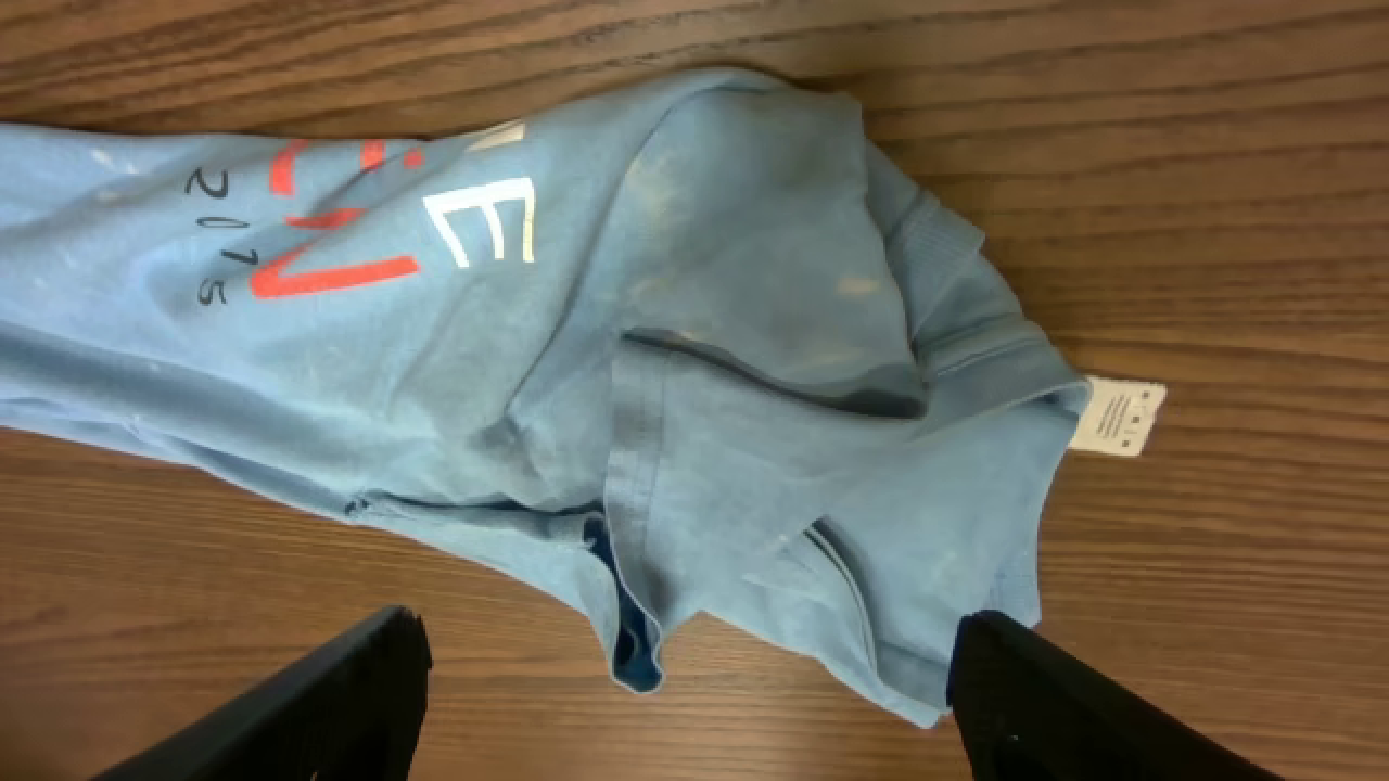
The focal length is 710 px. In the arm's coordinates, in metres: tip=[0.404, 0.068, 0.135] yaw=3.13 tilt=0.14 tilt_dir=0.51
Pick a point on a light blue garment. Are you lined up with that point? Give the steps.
Light blue garment: pixel (639, 356)
Where the gripper would land: (742, 313)
Error right in the image: about -0.030 m
Error up in the image: about -0.014 m
Image right, in the arm's axes = (cos(yaw), sin(yaw)) = (cos(3.13), sin(3.13)) = (-1.000, 0.012)
Image up, in the arm's axes = (-sin(yaw), cos(yaw)) = (-0.012, -1.000)
Move = error right * image right + error up * image up = -0.030 * (-1.000, 0.012) + (-0.014) * (-0.012, -1.000) = (0.030, 0.014) m
Target = tip + move = (0.404, 0.068) + (0.030, 0.014) = (0.434, 0.082) m
Length of the move = sqrt(0.030^2 + 0.014^2) = 0.033 m
Lined up (within 0.02 m)? 0.033 >= 0.02, so no
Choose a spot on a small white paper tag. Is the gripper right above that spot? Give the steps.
Small white paper tag: pixel (1120, 413)
Where the gripper would land: (742, 313)
Error right in the image: about 0.118 m
Error up in the image: about -0.036 m
Image right, in the arm's axes = (cos(yaw), sin(yaw)) = (cos(3.13), sin(3.13)) = (-1.000, 0.012)
Image up, in the arm's axes = (-sin(yaw), cos(yaw)) = (-0.012, -1.000)
Move = error right * image right + error up * image up = 0.118 * (-1.000, 0.012) + (-0.036) * (-0.012, -1.000) = (-0.118, 0.037) m
Target = tip + move = (0.404, 0.068) + (-0.118, 0.037) = (0.286, 0.105) m
Length of the move = sqrt((-0.118)^2 + 0.037^2) = 0.124 m
Lined up (within 0.02 m)? 0.124 >= 0.02, so no
